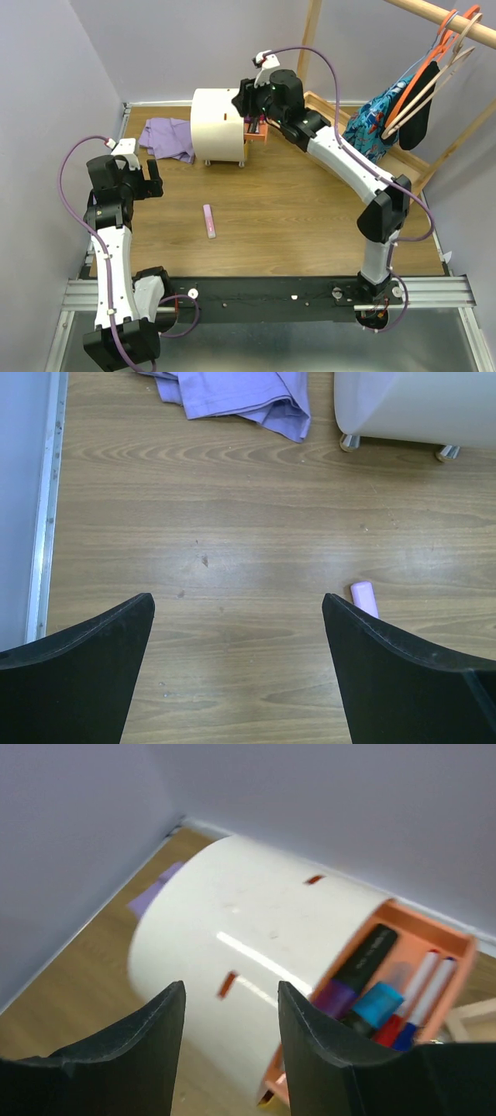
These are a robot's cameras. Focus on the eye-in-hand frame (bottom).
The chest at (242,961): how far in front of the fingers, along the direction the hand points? 66 mm
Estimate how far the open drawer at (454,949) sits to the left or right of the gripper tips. Right 182 mm
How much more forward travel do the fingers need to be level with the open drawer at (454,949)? 90 mm
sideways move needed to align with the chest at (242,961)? Right 5 mm
